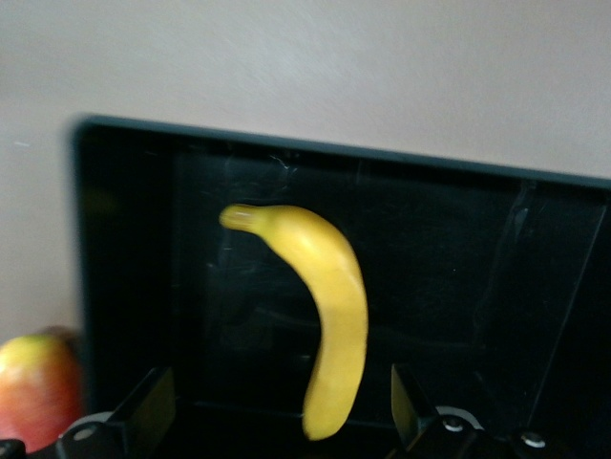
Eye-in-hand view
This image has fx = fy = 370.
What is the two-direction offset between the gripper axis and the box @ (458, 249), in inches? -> right by 4.6 in, then up by 1.7 in
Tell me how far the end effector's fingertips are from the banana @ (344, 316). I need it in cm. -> 8.1 cm
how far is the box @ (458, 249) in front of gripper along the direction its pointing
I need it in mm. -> 105 mm
